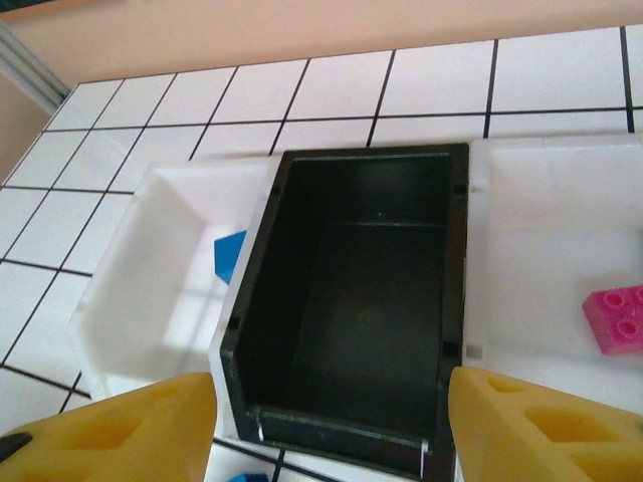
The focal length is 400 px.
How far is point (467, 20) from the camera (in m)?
0.38
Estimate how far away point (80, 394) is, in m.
0.33
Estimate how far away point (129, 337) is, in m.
0.29
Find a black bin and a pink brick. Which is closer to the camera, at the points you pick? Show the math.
Black bin: pixel (353, 301), depth ≈ 28.4 cm
Pink brick: pixel (616, 318), depth ≈ 21.5 cm
Compare the depths: 21.5 < 28.4
Closer to the camera: pink brick
